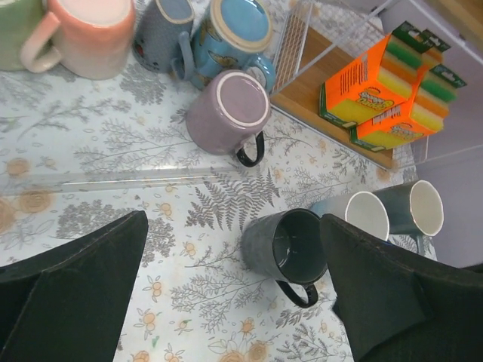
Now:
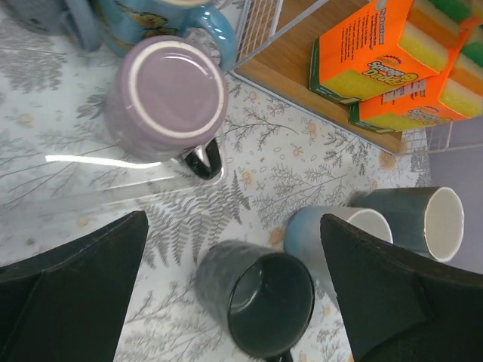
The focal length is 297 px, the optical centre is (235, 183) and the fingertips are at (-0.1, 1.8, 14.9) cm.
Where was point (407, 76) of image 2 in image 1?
[387, 102]
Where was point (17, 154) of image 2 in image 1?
[134, 141]
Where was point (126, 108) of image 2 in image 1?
[214, 107]
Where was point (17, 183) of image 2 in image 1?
[133, 158]
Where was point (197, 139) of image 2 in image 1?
[252, 128]
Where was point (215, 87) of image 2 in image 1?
[263, 99]
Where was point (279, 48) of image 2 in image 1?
[298, 88]
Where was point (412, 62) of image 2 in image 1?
[388, 92]
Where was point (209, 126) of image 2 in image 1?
[259, 121]
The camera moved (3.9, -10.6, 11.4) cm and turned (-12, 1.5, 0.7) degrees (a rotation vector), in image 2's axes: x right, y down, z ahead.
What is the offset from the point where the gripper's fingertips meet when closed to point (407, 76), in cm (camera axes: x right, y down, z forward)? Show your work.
Same point in image 1: (387, 102)
Lens distortion: small
With the camera's turn undone = (387, 102) rotated by (12, -1.5, -0.7) degrees = (388, 30)
Shift in y = 30 - 76 = -46 px
Pixels from centre = 30 - 183 = -153 px
Depth = (focal length * move down - pixels from centre * move ahead) / shift = (297 * (-10.6) - (-153) * 11.4) / (-46) = (-3148.2 - (-1744.2)) / (-46) = -1404 / (-46) = 30.5 cm
Right of the camera: about 18.0 cm
Down from the camera: about -11.1 cm
Offset = (right, down, depth) - fingertips = (18.0, -11.1, 30.5) - (-0.1, 1.8, 14.9) = (18.1, -12.9, 15.6) cm
Is that point where the fingertips would close? no
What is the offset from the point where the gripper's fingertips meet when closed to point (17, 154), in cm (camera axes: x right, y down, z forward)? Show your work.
Same point in image 1: (134, 141)
Lens distortion: small
With the camera's turn undone = (134, 141) rotated by (12, -1.5, -0.7) degrees = (119, 75)
Shift in x = 119 - 17 = 102 px
Pixels from centre = 119 - 235 = -116 px
Depth = (focal length * move right - pixels from centre * move ahead) / shift = (297 * 3.9 - (-116) * 11.4) / 102 = (1158.3 - (-1322.4)) / 102 = 2480.7 / 102 = 24.3 cm
Right of the camera: about -18.1 cm
Down from the camera: about -2.4 cm
Offset = (right, down, depth) - fingertips = (-18.1, -2.4, 24.3) - (-0.1, 1.8, 14.9) = (-18.0, -4.2, 9.4) cm
Is that point where the fingertips would close? no
